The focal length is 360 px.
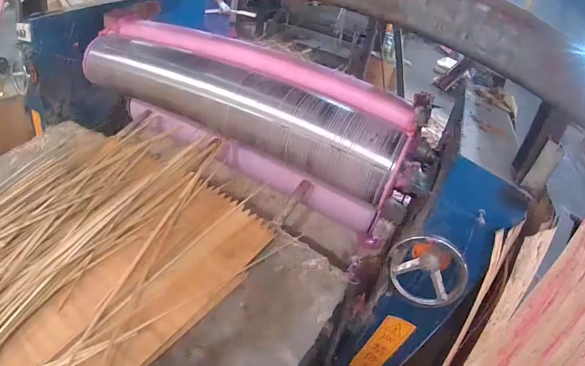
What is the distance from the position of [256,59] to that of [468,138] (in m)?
0.650

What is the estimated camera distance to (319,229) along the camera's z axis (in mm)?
1480

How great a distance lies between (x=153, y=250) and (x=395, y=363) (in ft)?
2.373

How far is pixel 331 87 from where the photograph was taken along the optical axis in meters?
0.960

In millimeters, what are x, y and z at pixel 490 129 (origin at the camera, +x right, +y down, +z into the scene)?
(493, -146, 788)

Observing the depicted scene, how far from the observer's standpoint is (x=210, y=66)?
105.9cm

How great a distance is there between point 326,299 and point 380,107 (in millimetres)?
514

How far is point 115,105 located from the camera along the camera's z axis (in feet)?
4.931

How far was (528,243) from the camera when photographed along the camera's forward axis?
0.567m

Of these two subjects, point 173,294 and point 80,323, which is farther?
point 173,294

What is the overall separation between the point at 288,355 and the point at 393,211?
750mm

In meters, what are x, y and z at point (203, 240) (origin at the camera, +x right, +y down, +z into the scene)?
(-0.202, 0.128, 0.790)

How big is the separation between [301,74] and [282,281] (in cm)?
56.8

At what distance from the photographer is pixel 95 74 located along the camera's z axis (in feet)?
3.964

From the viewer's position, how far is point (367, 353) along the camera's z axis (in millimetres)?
915

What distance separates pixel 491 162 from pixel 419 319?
1.336 ft

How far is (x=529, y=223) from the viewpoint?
67.0 centimetres

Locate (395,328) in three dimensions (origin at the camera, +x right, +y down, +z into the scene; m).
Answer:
(0.266, 0.346, 0.810)

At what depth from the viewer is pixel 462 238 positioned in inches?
23.70
